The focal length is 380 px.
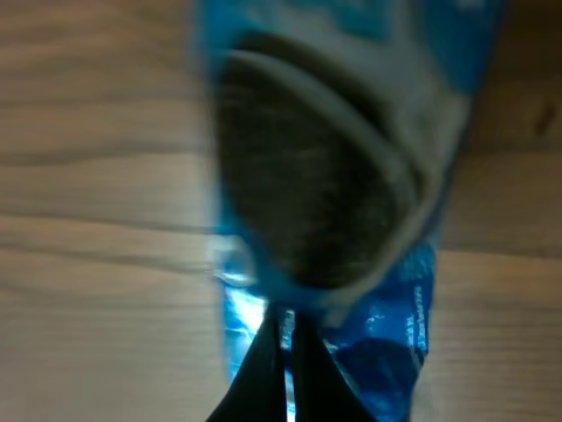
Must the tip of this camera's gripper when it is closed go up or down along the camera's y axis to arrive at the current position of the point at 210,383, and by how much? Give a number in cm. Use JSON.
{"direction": "down", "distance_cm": 3.2}

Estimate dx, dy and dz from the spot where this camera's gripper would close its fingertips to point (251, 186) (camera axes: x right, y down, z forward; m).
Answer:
(-0.007, -0.041, 0.007)

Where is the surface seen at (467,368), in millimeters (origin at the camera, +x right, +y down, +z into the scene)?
(60, 50, 122)

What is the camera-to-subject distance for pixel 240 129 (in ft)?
0.316

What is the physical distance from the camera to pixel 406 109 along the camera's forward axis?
0.087 metres

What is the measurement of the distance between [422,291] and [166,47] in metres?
0.093

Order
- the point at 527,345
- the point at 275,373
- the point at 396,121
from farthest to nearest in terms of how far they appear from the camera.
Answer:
1. the point at 527,345
2. the point at 396,121
3. the point at 275,373

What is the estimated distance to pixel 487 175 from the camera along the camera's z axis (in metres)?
0.092

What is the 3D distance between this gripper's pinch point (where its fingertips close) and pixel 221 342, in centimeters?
4.5

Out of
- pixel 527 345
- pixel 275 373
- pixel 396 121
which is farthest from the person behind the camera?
pixel 527 345

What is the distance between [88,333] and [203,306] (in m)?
0.051

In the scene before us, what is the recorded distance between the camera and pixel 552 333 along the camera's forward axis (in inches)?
4.36

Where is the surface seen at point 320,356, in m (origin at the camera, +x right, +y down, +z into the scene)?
(0.007, 0.028, 0.072)

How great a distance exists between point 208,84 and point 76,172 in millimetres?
49

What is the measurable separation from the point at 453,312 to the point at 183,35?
105mm

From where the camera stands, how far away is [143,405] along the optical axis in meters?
0.158

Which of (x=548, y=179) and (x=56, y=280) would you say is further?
(x=56, y=280)

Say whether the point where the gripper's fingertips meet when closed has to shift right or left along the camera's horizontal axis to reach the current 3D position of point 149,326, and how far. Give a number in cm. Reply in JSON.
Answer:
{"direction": "left", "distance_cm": 4.6}

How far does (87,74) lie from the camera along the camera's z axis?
95 millimetres

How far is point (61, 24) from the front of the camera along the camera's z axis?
3.54 inches

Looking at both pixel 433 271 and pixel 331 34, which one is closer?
pixel 331 34

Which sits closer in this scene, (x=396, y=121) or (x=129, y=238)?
(x=396, y=121)

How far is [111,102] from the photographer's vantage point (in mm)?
97

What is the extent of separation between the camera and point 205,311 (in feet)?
0.417

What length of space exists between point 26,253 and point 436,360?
5.53 inches

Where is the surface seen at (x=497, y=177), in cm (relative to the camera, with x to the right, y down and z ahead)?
(5.2, -0.8, 9.2)

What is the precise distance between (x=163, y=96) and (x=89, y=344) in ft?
0.342
